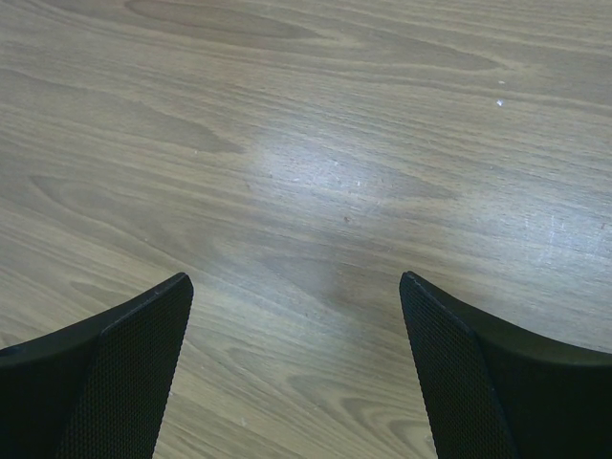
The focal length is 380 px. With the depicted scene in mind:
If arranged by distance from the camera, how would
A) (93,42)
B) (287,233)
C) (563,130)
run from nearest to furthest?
(563,130)
(287,233)
(93,42)

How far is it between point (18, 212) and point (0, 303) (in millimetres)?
79

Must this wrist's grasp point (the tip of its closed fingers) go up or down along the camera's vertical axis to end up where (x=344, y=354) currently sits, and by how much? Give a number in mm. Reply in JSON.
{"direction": "down", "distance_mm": 54}

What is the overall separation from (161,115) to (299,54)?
10.8cm

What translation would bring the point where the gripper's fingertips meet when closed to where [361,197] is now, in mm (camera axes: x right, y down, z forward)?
(37, -40, 72)

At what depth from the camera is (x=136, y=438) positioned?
102 millimetres

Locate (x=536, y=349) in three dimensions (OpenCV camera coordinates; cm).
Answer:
(4.5, 2.3, 7.3)

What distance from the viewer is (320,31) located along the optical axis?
22.9 centimetres

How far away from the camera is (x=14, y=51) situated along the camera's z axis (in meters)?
0.31

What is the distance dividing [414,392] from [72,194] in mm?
284

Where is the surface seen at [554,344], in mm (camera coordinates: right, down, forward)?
(52, 24, 78)

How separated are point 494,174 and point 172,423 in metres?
0.26

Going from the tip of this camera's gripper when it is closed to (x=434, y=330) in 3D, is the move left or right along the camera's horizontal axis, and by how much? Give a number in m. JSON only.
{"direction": "right", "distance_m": 0.043}

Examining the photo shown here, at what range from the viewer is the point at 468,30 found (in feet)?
0.67

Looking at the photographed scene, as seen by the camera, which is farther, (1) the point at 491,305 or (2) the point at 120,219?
(2) the point at 120,219

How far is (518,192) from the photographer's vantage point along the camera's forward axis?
19.6cm

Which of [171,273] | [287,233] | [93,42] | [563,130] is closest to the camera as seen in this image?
[563,130]

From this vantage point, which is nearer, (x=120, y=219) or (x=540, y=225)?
(x=540, y=225)

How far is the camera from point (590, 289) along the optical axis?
185 mm

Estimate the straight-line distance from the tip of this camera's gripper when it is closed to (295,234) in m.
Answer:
0.09

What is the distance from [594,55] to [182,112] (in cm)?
24.2

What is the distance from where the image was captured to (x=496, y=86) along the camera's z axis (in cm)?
19.9

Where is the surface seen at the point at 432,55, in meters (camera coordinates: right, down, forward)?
(0.070, -0.099, 0.209)

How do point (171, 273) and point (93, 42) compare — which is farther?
point (93, 42)

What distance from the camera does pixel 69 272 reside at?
29.1cm

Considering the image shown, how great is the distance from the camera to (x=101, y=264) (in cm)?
28.1

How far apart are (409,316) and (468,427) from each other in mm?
53
